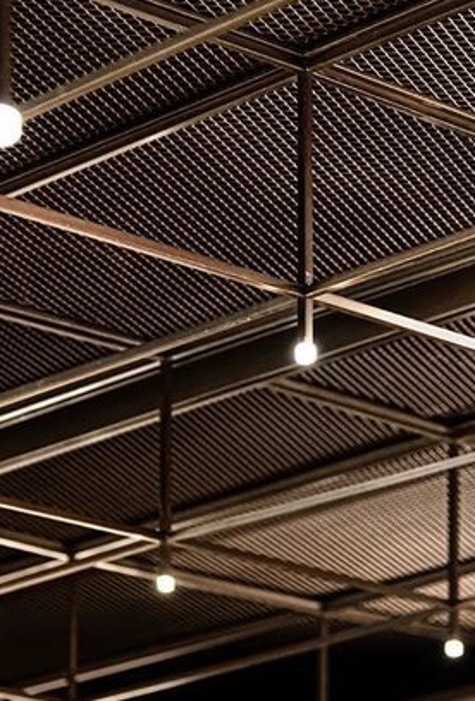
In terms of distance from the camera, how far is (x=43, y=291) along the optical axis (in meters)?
13.8

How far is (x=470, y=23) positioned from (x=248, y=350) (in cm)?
424

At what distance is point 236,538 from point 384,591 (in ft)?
4.68

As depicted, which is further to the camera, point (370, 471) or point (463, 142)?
point (370, 471)

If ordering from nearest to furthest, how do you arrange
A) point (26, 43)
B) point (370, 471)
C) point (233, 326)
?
1. point (26, 43)
2. point (233, 326)
3. point (370, 471)

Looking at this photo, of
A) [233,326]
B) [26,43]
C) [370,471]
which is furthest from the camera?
[370,471]

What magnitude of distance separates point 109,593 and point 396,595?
2938 mm

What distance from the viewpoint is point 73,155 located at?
483 inches

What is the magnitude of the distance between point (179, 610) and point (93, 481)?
282cm

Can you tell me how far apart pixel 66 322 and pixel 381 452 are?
9.41 ft

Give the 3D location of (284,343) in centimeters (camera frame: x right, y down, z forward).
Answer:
(25, -4, 1495)

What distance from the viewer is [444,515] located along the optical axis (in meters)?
17.2

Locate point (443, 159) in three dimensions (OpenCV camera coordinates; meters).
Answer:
(0.91, -0.84, 12.21)

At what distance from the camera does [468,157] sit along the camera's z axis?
12168mm

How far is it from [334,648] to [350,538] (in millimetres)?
3606

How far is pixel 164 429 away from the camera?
1482cm

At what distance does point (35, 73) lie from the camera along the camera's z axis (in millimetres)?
11515

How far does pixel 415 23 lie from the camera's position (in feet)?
36.3

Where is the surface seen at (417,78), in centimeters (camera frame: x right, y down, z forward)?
(75, -113, 1154)

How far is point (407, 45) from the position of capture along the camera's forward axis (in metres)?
11.3

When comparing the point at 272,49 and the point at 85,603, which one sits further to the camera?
the point at 85,603

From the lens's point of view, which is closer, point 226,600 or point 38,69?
point 38,69

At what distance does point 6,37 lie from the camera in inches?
303
